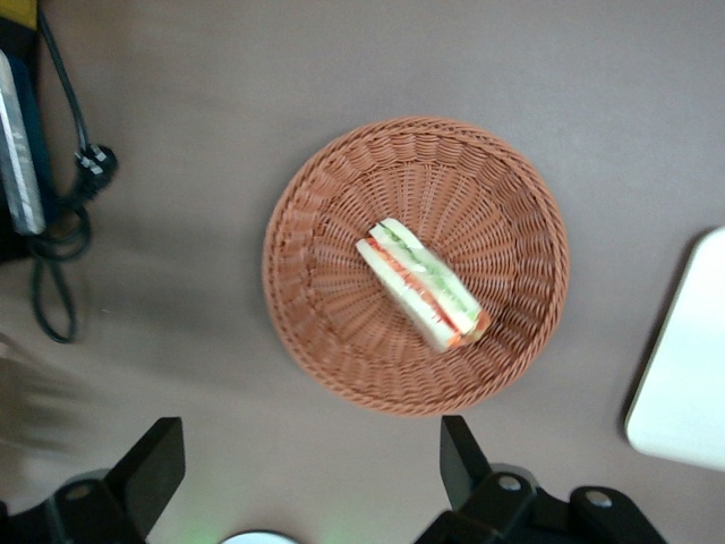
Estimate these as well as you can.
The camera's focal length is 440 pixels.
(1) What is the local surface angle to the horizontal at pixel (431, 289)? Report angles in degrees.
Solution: 53 degrees
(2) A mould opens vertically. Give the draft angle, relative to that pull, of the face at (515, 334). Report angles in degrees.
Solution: 33 degrees
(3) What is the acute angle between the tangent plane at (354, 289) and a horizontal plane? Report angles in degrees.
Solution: 2 degrees
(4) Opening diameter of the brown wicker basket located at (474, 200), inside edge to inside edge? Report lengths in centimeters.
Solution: 27.3cm
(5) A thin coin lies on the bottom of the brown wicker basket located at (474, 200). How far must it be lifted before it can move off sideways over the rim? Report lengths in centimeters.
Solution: 4.2cm
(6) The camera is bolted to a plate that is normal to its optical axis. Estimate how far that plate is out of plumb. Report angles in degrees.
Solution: 77 degrees
